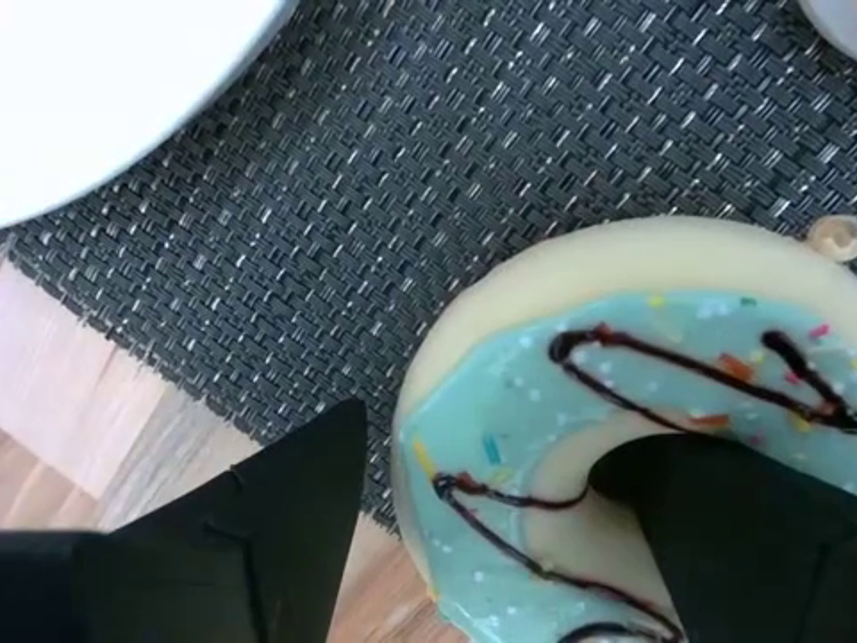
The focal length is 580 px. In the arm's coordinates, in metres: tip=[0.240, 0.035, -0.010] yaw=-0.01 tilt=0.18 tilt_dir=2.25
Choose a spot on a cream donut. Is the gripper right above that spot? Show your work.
Cream donut: pixel (659, 324)
Where the gripper would land: (500, 429)
Gap right in the image ≈ 0.021 m
Gap up in the image ≈ 0.026 m
Image right, in the arm's axes = (cos(yaw), sin(yaw)) = (cos(-0.01), sin(-0.01)) = (1.000, -0.010)
Image up, in the arm's axes = (-sin(yaw), cos(yaw)) = (0.010, 1.000)
Move = gap right × image right + gap up × image up = 0.021 × (1.000, -0.010) + 0.026 × (0.010, 1.000) = (0.021, 0.026) m
Goal = tip + move = (0.240, 0.035) + (0.021, 0.026) = (0.261, 0.061) m
Length of the move = √(0.021² + 0.026²) = 0.033 m
Lined up (within 0.02 m)? 0.033 ≥ 0.02, so no
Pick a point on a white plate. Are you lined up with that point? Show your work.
White plate: pixel (33, 91)
Where the gripper would land: (500, 429)
Gap right in the image ≈ -0.069 m
Gap up in the image ≈ 0.058 m
Image right, in the arm's axes = (cos(yaw), sin(yaw)) = (cos(-0.01), sin(-0.01)) = (1.000, -0.010)
Image up, in the arm's axes = (-sin(yaw), cos(yaw)) = (0.010, 1.000)
Move = gap right × image right + gap up × image up = -0.069 × (1.000, -0.010) + 0.058 × (0.010, 1.000) = (-0.068, 0.059) m
Goal = tip + move = (0.240, 0.035) + (-0.068, 0.059) = (0.172, 0.094) m
Length of the move = √((-0.068)² + 0.059²) = 0.090 m
Lined up (within 0.02 m)? 0.090 ≥ 0.02, so no
